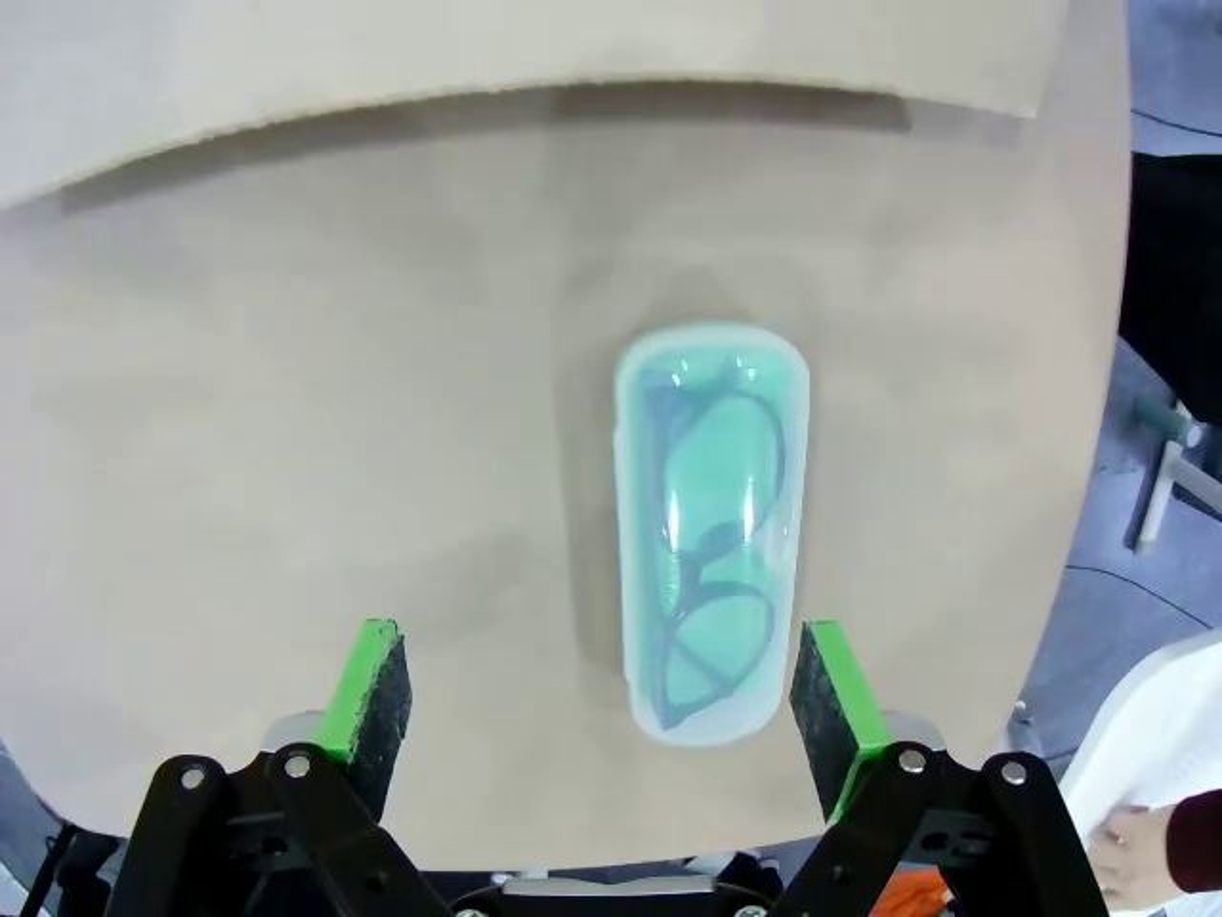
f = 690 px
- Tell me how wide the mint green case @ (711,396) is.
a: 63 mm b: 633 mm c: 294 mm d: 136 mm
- a: 63 mm
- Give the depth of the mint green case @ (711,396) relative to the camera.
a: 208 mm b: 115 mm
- a: 208 mm
